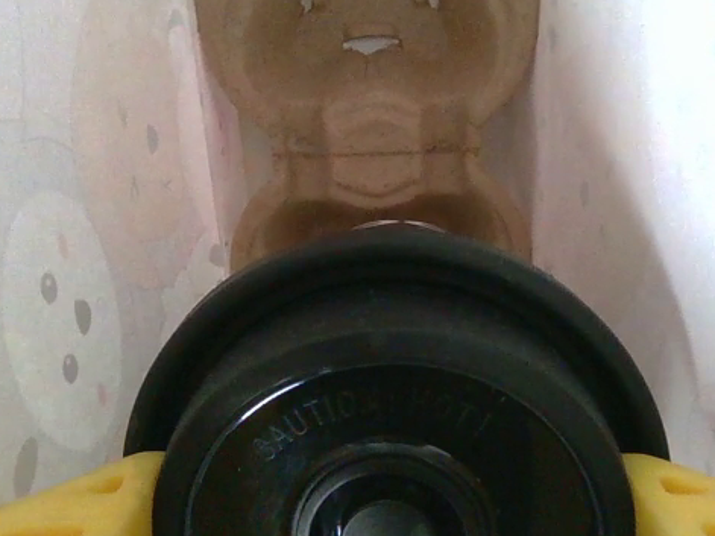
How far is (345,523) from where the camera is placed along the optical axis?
7.9 cm

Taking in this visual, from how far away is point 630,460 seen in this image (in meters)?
0.09

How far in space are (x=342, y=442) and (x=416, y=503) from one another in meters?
0.01

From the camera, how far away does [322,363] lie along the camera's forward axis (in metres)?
0.07

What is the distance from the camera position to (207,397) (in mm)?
77

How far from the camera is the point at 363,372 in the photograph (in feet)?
0.24

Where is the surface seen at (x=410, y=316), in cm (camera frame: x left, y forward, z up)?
(-0.7, 7.8, -0.6)

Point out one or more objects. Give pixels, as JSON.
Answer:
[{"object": "brown moulded-pulp cup carrier", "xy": [368, 46]}]

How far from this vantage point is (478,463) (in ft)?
0.25

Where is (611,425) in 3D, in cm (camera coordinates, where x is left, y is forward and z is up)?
(-4.0, 9.1, -2.5)

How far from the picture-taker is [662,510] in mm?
72

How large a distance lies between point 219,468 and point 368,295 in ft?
0.10

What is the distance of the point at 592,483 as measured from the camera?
7.5cm

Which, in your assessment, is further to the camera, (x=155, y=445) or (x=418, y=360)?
(x=155, y=445)

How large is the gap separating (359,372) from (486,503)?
25 millimetres

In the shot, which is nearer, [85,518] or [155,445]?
[85,518]

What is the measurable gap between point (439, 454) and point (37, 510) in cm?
5.1
